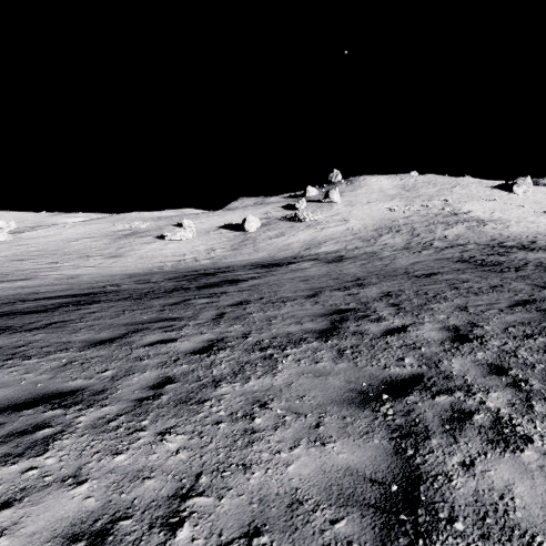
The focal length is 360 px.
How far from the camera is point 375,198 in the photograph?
61.5 meters

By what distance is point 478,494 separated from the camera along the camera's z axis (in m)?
2.30

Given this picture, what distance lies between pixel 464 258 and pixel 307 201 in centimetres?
4420

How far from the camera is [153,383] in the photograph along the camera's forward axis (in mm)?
4417

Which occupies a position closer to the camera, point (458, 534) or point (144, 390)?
point (458, 534)

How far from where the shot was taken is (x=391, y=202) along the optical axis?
5727 cm

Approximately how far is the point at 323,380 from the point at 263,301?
5.91m

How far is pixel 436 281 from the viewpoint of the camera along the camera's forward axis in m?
11.8

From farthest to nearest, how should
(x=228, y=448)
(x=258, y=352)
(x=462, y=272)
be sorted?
(x=462, y=272) → (x=258, y=352) → (x=228, y=448)

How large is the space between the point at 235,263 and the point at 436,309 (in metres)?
23.6

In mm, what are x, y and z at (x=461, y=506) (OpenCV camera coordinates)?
(1218, 1516, 2210)

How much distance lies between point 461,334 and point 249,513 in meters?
4.78

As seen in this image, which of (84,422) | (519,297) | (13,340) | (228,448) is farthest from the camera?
(519,297)

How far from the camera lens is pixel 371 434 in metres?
3.05

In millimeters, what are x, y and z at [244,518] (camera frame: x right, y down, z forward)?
(-184, 1594, 2221)

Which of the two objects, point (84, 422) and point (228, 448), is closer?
point (228, 448)

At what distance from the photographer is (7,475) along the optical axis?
9.01ft

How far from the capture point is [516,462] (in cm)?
259

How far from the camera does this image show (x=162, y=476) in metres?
2.66

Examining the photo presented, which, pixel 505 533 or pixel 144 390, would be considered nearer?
pixel 505 533

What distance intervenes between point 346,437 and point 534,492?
1.33 metres

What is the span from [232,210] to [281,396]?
2301 inches

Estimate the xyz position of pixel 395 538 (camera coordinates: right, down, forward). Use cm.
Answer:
(72, 157, 201)
